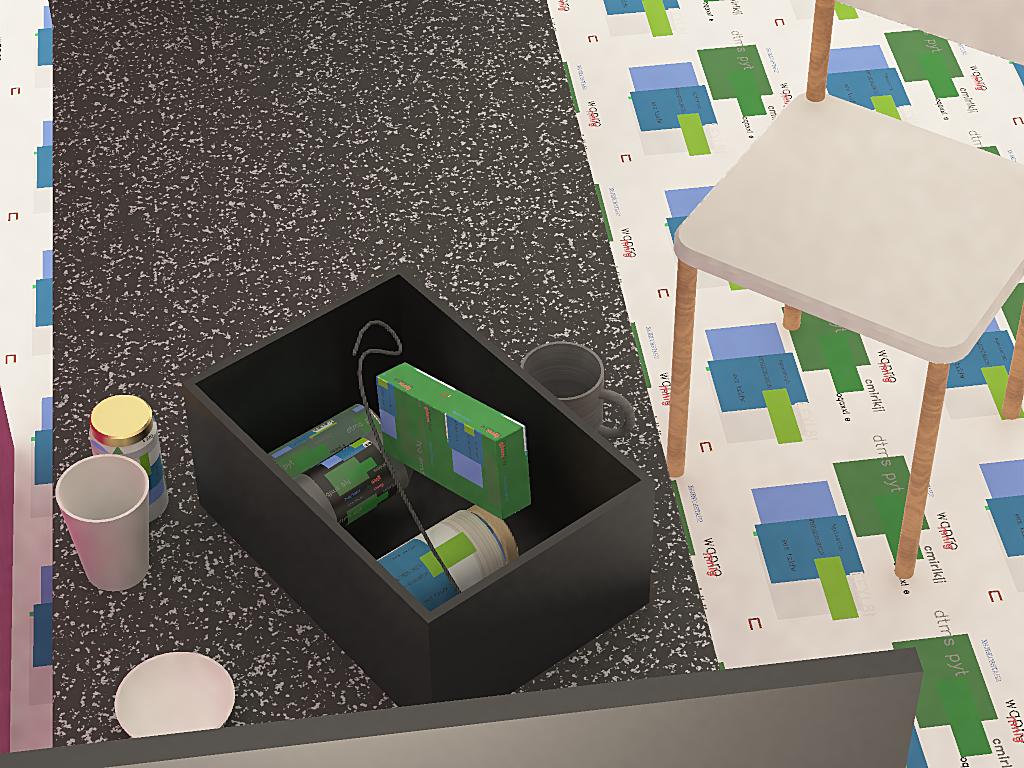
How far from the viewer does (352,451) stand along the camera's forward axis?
223.8cm

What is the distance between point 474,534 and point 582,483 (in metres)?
0.11

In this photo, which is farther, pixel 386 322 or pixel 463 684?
pixel 386 322

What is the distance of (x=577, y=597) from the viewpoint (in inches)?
83.88

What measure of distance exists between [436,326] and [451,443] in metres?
0.19

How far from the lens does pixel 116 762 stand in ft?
4.69

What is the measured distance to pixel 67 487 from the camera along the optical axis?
220.2 cm

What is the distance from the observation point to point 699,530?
3435 millimetres

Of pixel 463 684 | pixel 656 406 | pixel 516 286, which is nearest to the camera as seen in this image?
pixel 463 684

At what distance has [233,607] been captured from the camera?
7.298 feet

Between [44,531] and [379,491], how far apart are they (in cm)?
133.7

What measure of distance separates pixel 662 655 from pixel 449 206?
2.241 ft

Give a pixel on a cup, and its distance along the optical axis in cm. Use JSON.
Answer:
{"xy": [108, 518], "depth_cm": 225.7}

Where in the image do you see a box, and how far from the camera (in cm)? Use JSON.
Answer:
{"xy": [454, 440], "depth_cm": 213.1}

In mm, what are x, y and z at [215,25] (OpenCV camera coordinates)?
(-368, -445, 2893)

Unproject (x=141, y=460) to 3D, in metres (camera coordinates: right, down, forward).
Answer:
(-0.355, 0.073, 2.235)

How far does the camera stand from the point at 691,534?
11.253 feet

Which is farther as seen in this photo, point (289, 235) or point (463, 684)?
point (289, 235)

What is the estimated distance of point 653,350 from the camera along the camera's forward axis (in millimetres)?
3709
